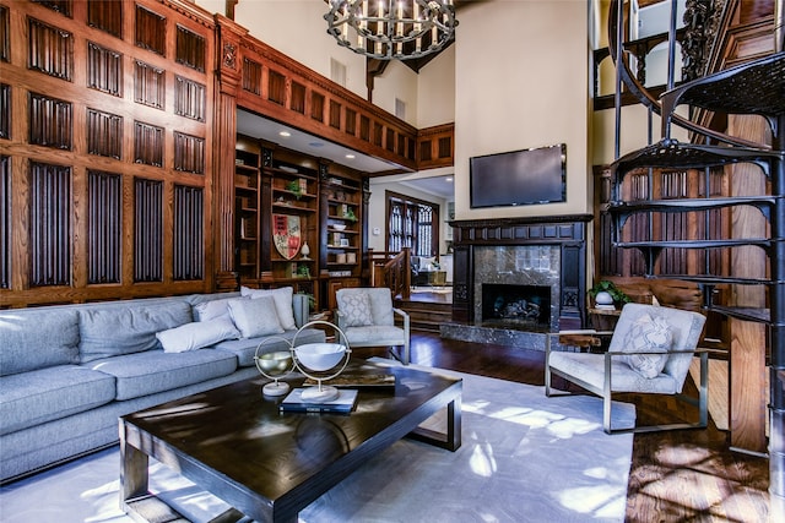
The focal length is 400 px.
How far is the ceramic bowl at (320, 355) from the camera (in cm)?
198.6
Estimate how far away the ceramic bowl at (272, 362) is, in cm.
220.1
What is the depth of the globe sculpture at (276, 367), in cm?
220.5
